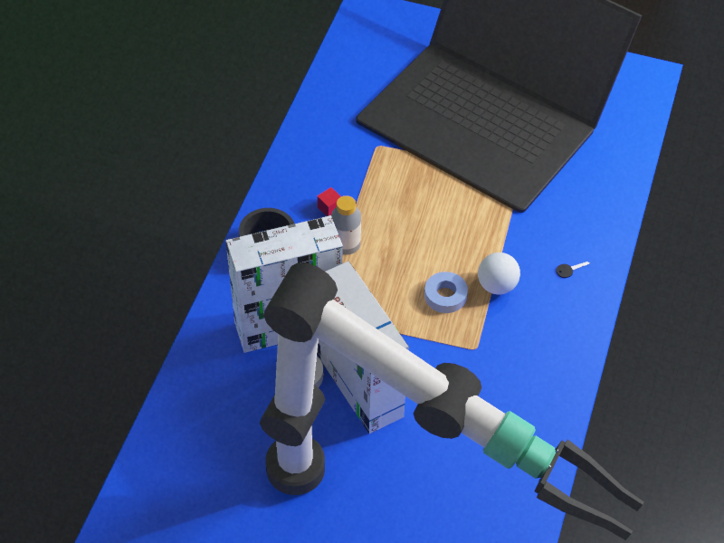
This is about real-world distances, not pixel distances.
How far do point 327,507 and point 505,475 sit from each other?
264mm

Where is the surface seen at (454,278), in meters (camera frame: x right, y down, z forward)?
(0.148, 0.011, 2.186)

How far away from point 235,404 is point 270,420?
23.7cm

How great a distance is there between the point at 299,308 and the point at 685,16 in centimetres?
264.6

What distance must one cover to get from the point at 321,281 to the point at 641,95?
1.04 metres

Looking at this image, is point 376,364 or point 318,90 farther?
point 318,90

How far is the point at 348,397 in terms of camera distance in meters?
2.06

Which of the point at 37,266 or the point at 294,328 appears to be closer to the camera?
the point at 294,328

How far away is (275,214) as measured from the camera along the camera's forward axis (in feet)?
7.32

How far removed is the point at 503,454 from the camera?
1.70 m

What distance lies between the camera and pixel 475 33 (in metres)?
2.46

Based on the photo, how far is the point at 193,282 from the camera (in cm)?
334.2

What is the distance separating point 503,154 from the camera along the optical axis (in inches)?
92.84

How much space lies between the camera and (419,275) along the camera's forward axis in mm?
2212

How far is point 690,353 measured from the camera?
3.24 meters

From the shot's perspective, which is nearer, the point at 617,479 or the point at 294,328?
the point at 294,328

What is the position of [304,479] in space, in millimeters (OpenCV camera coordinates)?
(-82, 295, 1951)
